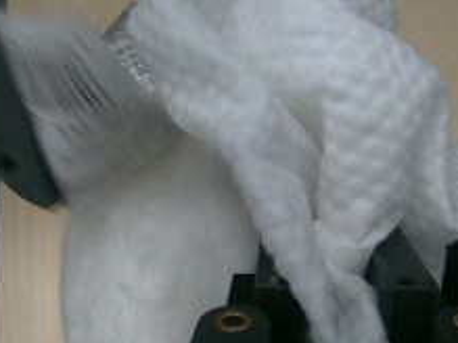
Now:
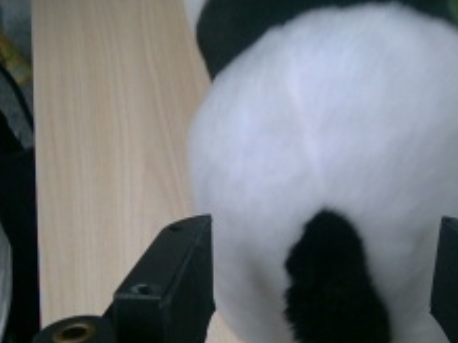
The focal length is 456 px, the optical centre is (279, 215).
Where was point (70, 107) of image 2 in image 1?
[36, 240]
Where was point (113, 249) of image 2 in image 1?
out of view
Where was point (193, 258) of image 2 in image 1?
on the gripper
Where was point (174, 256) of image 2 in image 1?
on the gripper
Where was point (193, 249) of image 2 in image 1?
on the gripper
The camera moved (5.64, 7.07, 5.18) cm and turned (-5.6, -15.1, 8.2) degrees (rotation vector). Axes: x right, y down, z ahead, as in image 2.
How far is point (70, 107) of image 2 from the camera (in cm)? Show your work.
Match in image 1: (36, 240)
Lens distortion: small
With the camera's turn undone = (36, 240) rotated by (5.6, 15.1, -8.2) degrees = (177, 218)
Disparity in y = 218 − 107 = 111 px
Pixels from centre = 218 − 215 = 3 px
Depth = (focal length × move down − pixels from centre × move ahead) / disparity = (456 × 7.07 − 3 × 5.18) / 111 = (3223.92 − 15.54) / 111 = 3208.38 / 111 = 28.9 cm
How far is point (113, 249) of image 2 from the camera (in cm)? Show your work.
Match in image 1: out of view, so can't triangulate
Depth ≈ 24.7 cm
